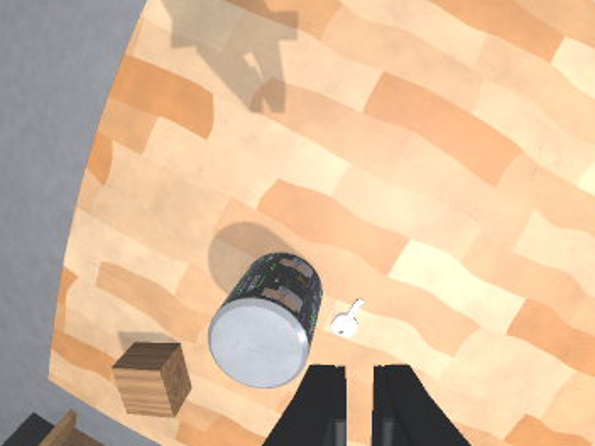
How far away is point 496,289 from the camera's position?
1.206 feet

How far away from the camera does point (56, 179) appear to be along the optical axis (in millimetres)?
1460

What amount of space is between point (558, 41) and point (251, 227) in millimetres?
321

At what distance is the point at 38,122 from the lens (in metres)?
1.419

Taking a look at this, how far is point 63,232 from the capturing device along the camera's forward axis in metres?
1.508

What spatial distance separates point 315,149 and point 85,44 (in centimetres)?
135.1

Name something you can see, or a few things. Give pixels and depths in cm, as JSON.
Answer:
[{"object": "key", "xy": [345, 321], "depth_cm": 39.3}, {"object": "can", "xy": [267, 321], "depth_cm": 28.6}, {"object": "cube", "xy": [152, 379], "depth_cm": 38.1}]

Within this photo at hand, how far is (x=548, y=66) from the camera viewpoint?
0.313 m

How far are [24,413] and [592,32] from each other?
2572 millimetres

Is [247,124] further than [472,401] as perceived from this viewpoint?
No

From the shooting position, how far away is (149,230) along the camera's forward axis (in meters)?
0.405

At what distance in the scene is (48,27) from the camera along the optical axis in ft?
4.351

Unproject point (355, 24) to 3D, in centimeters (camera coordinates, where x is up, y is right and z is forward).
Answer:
(16.5, 4.5, 33.3)

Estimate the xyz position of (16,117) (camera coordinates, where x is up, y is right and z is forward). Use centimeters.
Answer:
(42.0, -110.6, 142.9)

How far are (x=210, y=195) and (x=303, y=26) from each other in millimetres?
168

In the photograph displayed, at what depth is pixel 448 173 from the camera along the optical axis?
1.149ft
